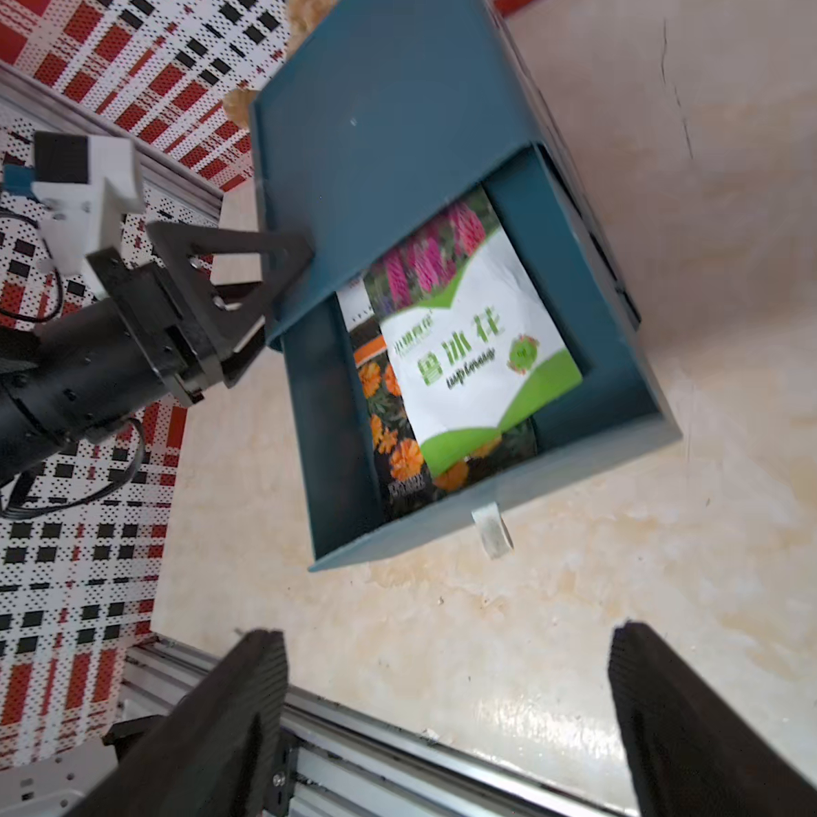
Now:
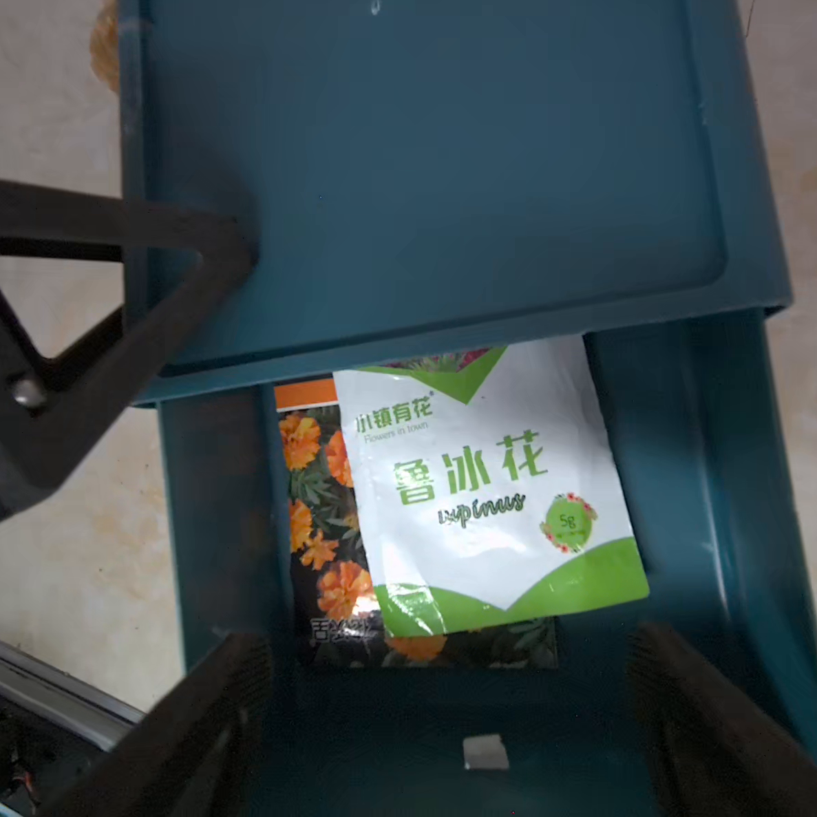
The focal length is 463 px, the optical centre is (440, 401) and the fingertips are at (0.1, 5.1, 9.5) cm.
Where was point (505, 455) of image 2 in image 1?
[477, 329]
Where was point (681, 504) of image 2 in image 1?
[602, 318]
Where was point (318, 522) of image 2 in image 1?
[384, 422]
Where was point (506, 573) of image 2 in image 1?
[492, 403]
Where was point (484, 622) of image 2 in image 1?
[487, 442]
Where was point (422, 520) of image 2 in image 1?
[438, 390]
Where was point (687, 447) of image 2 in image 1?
[589, 280]
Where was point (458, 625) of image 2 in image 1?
[472, 451]
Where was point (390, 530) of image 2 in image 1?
[422, 405]
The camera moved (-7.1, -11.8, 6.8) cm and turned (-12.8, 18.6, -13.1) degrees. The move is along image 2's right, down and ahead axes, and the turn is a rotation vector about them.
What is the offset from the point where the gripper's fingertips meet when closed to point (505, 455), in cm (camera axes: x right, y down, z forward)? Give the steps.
Match in image 1: (477, 329)
Lens distortion: small
Without the rotation = (477, 329) rotated by (12.8, -18.6, 13.1) degrees = (352, 208)
Parallax in y = 208 − 455 = -247 px
Pixels from centre = 208 − 401 = -193 px
Depth = (focal length × move down − pixels from centre × move ahead) / parallax = (463 × (-11.8) − (-193) × 6.8) / (-247) = (-5463.4 − (-1312.4)) / (-247) = -4151 / (-247) = 16.8 cm
Right of the camera = (x − centre x) × depth / focal length = (505 − 440) × 16.8 / 463 = 2.4 cm
Down from the camera = (y − centre y) × depth / focal length = (455 − 401) × 16.8 / 463 = 2.0 cm
Offset = (right, down, depth) − fingertips = (2.4, 2.0, 16.8) − (0.1, 5.1, 9.5) = (2.3, -3.1, 7.3) cm
Between the fingers? no
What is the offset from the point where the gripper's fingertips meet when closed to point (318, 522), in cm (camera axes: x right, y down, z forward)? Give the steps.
Match in image 1: (384, 422)
Lens distortion: small
Without the rotation = (384, 422) rotated by (12.8, -18.6, 13.1) degrees = (226, 281)
Parallax in y = 281 − 522 = -241 px
Pixels from centre = 281 − 401 = -120 px
Depth = (focal length × move down − pixels from centre × move ahead) / parallax = (463 × (-11.8) − (-120) × 6.8) / (-241) = (-5463.4 − (-816)) / (-241) = -4647.4 / (-241) = 19.3 cm
Right of the camera ≈ -5.1 cm
Down from the camera ≈ 4.7 cm
Offset = (right, down, depth) − fingertips = (-5.1, 4.7, 19.3) − (0.1, 5.1, 9.5) = (-5.2, -0.4, 9.8) cm
Between the fingers? no
